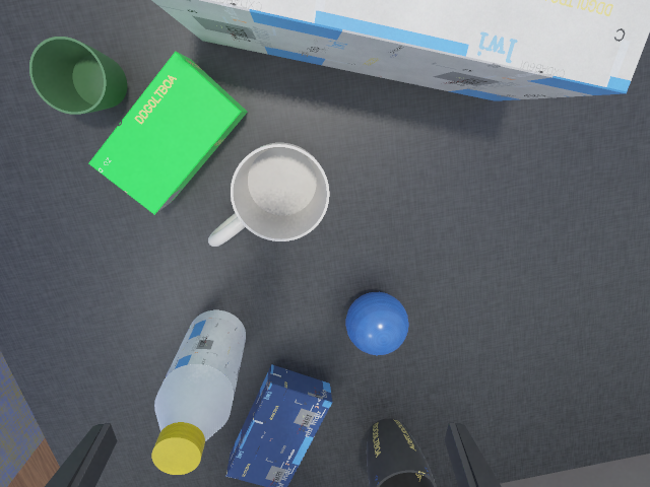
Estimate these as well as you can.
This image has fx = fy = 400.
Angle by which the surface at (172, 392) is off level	63 deg
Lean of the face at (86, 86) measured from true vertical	90 deg
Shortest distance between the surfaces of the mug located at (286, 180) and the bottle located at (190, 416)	77mm
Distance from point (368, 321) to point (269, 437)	165mm
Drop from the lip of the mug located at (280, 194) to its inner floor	54mm
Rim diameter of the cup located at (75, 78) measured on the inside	45mm
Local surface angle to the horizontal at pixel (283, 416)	0 deg
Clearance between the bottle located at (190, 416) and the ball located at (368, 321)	96mm
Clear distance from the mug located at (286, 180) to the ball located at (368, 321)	87mm
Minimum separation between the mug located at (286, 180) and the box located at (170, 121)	23mm
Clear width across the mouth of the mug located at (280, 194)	68mm
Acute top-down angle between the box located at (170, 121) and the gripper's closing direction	48 deg
